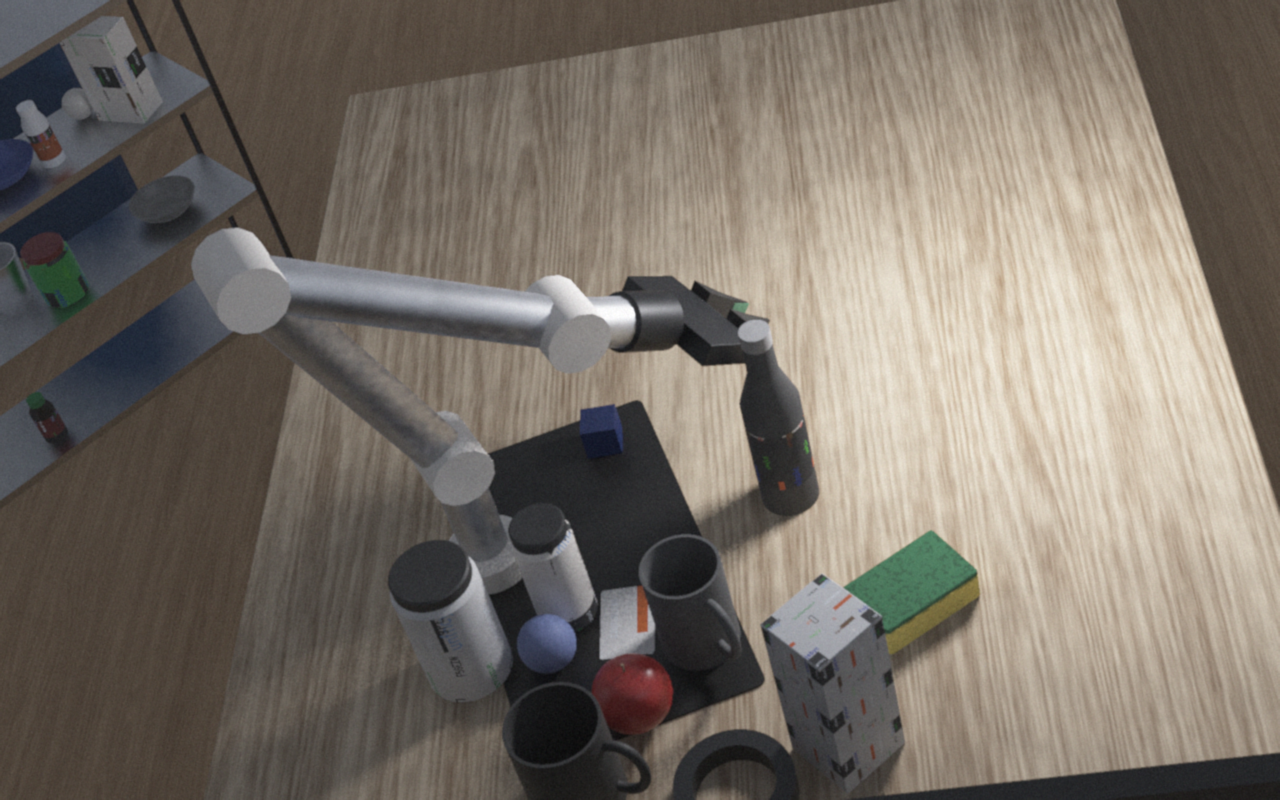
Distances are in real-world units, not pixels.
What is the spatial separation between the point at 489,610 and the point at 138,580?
149.5 cm

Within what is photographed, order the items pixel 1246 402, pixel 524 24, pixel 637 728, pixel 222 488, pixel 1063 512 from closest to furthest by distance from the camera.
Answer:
pixel 637 728
pixel 1063 512
pixel 1246 402
pixel 222 488
pixel 524 24

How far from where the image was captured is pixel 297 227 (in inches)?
144.92

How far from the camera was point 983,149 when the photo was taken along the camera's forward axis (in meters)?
2.23

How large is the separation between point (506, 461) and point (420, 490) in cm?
9.9

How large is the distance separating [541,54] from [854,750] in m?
2.59

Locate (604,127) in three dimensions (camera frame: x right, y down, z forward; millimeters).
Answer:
(-46, -357, 2422)

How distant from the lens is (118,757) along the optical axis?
2.81 m

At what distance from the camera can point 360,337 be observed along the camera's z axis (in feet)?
7.29

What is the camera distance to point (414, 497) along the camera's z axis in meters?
2.01

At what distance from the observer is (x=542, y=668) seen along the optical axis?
1765mm

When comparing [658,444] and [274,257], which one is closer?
[274,257]

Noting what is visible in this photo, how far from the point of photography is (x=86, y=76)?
3124 millimetres

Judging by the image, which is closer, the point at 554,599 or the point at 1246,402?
the point at 554,599

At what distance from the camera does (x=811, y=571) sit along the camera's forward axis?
182.0cm

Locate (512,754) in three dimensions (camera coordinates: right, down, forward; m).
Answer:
(-0.110, 0.306, 1.599)

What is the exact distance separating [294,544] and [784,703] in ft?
2.08
